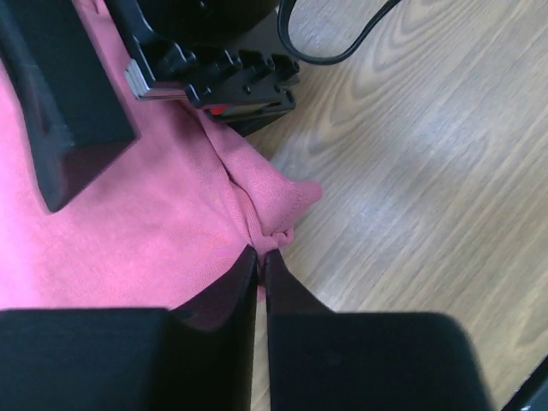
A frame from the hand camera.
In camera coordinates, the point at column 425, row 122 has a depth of 19.4 centimetres.
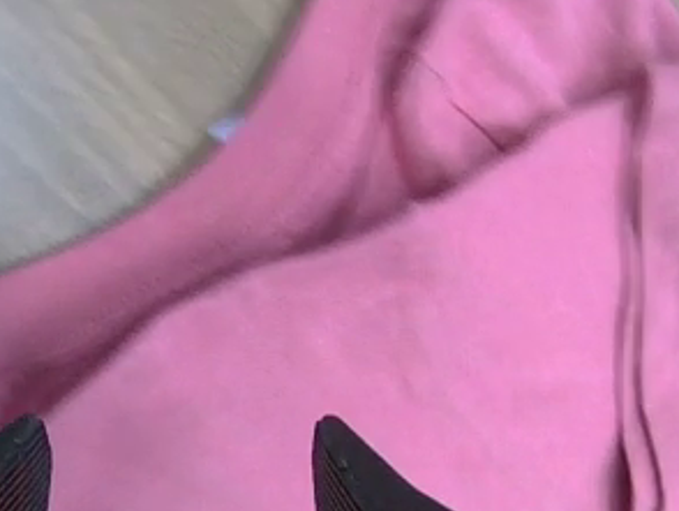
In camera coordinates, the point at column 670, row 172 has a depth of 29.9 centimetres.
